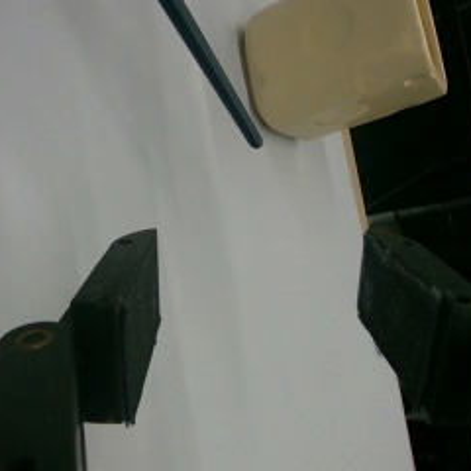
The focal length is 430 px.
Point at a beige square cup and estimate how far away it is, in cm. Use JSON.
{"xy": [342, 59], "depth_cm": 24.7}
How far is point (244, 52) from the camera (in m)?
0.299
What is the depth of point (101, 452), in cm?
14.9
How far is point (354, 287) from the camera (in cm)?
38.4
